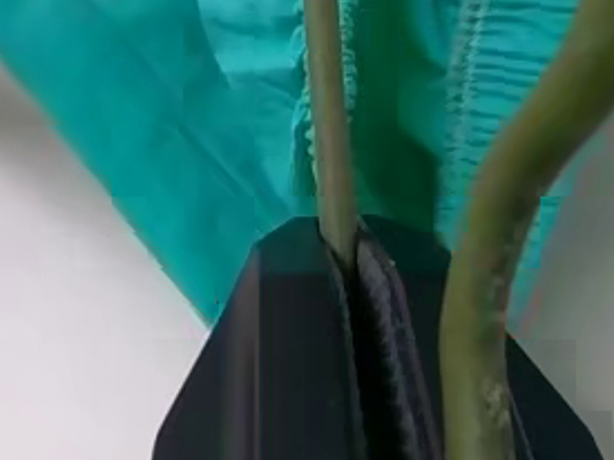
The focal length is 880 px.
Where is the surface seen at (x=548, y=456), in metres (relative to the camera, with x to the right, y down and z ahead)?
(0.017, 0.016, 0.066)

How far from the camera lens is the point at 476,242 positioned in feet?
0.200

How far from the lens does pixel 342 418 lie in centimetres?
6.3

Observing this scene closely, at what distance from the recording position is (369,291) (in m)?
0.078

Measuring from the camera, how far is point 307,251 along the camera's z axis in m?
0.079

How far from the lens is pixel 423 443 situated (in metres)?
0.065

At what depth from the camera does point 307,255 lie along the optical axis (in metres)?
0.078

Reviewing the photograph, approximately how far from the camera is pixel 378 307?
2.98 inches

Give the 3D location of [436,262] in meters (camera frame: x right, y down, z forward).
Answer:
(0.011, 0.003, 0.078)

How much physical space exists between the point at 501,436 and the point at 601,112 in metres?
0.023

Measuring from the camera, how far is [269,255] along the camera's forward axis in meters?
0.077

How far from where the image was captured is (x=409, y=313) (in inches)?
2.82

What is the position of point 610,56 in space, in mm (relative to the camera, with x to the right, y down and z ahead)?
(19, -11, 58)
